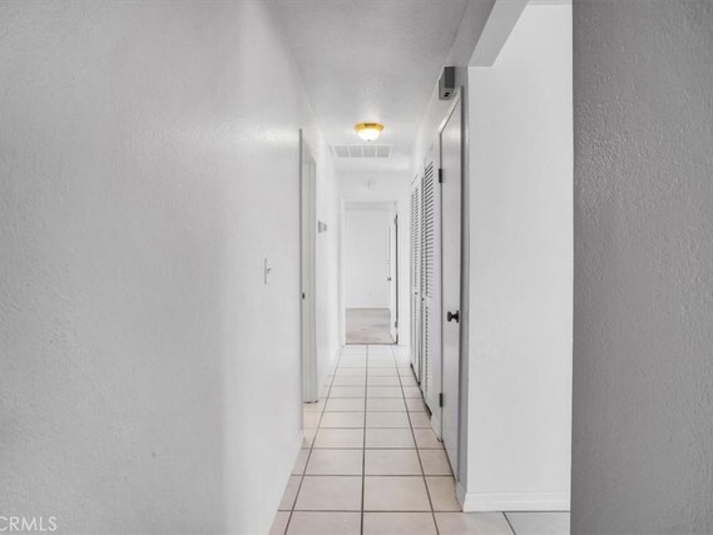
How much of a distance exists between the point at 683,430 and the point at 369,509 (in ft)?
6.27

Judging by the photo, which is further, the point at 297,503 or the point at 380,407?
the point at 380,407

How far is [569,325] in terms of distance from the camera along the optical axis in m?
2.25

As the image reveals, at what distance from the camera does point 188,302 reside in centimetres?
121

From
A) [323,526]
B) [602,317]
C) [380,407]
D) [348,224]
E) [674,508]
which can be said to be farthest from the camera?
[348,224]

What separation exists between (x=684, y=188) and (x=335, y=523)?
2.06 metres

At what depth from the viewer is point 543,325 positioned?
2.25 metres

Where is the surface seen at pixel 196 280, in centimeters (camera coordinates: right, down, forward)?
(-44, 3, 126)

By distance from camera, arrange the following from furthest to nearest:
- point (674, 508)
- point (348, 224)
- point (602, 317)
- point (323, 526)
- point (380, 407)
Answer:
point (348, 224) > point (380, 407) > point (323, 526) > point (602, 317) > point (674, 508)

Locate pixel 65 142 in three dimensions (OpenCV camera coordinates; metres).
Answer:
(-0.45, -0.19, 0.72)

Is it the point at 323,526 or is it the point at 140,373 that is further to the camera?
the point at 323,526

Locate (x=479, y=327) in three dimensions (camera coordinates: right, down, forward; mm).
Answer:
(599, 293, 2243)

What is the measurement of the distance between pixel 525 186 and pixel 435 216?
1.02 m

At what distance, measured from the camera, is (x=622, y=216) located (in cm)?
80

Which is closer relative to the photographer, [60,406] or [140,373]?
[60,406]

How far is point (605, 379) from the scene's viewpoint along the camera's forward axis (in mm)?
864

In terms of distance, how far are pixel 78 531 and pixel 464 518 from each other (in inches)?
74.5

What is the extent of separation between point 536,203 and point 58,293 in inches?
80.9

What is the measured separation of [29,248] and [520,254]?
2030mm

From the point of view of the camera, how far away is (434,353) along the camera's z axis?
343cm

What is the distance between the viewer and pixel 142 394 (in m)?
0.96

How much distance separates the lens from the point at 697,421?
0.61 meters

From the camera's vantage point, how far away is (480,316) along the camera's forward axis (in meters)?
2.24
